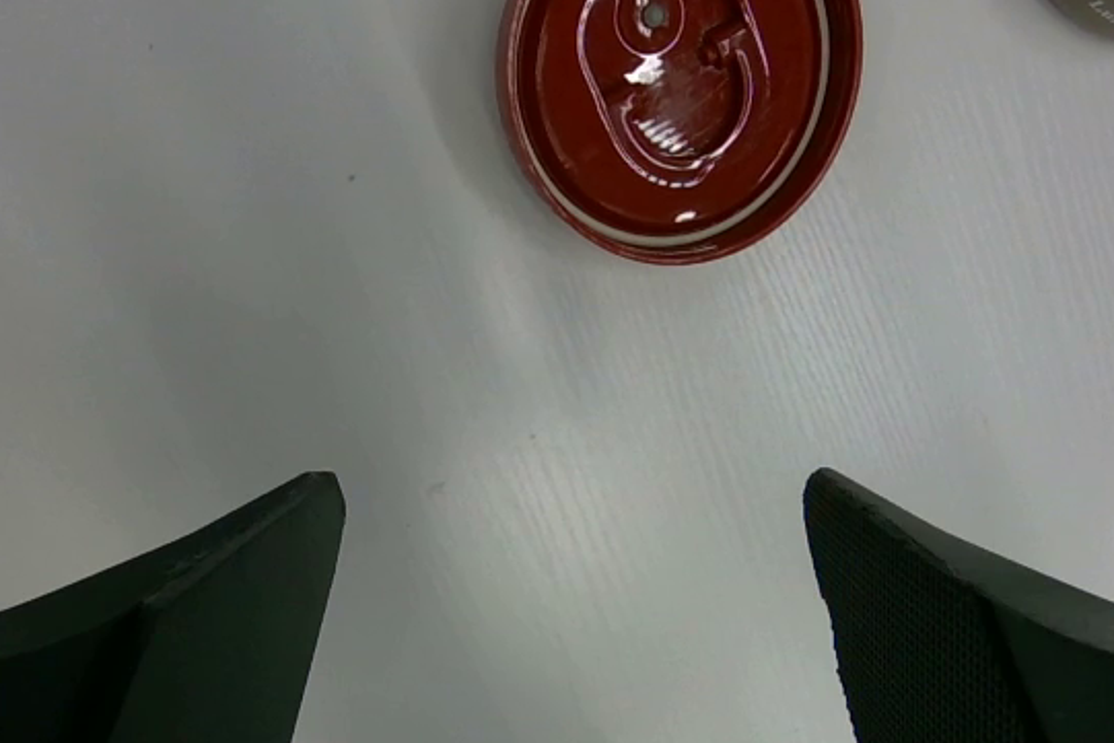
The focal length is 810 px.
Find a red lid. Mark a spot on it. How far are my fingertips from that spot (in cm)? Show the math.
Where the fingertips would meet: pixel (565, 492), depth ≈ 14.9 cm
Red lid: pixel (680, 38), depth ≈ 24.8 cm
Ahead = object depth - fingertip depth = 24.8 - 14.9 = 9.9 cm
Right of the fingertips ≈ 3.6 cm
Down from the fingertips ≈ -12.8 cm
Straight-line distance = sqrt(ahead^2 + right^2 + down^2) = sqrt(9.9^2 + 3.6^2 + (-12.8)^2) = 16.6 cm
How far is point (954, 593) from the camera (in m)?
0.090
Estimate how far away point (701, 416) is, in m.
0.290
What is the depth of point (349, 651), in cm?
28.2
